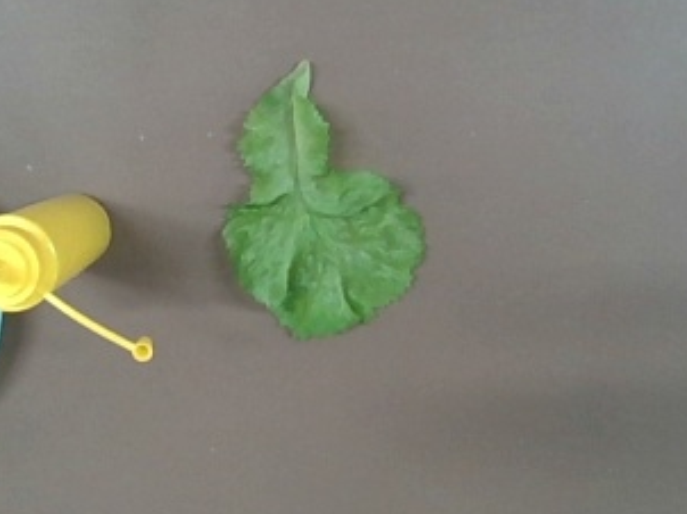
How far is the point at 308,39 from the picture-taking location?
0.54 m

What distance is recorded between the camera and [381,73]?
54.9cm

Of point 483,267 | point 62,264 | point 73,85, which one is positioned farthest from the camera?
point 483,267

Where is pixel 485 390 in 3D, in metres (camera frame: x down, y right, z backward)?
(0.087, 0.093, -0.588)

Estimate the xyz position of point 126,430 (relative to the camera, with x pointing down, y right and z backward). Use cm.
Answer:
(11.5, -14.4, -57.9)

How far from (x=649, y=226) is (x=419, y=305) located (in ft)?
0.51

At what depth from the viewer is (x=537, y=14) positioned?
21.64 inches

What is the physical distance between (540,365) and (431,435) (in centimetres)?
8.5

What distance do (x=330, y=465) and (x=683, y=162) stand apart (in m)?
0.30

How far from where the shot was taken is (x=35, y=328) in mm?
563

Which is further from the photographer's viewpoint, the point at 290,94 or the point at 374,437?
the point at 374,437

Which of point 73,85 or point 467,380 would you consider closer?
point 73,85

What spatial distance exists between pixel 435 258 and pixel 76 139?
24.1 centimetres

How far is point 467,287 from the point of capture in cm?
57.6

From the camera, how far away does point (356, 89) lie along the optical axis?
0.55m

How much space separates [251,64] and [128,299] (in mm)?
169

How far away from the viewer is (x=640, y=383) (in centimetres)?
59.3

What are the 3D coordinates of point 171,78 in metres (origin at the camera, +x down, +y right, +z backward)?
(-0.112, -0.107, -0.542)

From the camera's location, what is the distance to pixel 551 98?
0.56 meters

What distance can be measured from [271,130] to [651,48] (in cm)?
24.2

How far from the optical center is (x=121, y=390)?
1.883ft

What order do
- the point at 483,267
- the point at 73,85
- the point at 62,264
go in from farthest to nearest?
the point at 483,267 → the point at 73,85 → the point at 62,264

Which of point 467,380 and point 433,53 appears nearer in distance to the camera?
point 433,53
